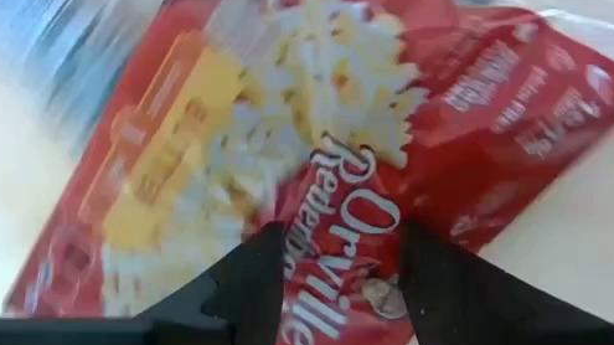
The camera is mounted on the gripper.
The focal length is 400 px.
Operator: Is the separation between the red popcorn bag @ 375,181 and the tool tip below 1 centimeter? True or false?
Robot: false
